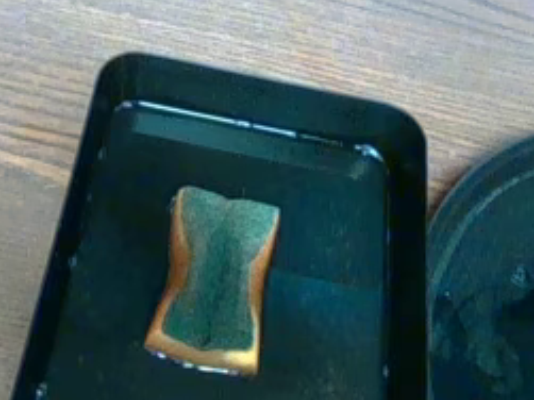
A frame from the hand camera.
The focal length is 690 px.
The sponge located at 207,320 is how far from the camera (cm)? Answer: Maybe 33.2cm.
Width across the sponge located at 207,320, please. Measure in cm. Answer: Around 4.6cm across.
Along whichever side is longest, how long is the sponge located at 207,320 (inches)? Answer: It's 3.5in long.
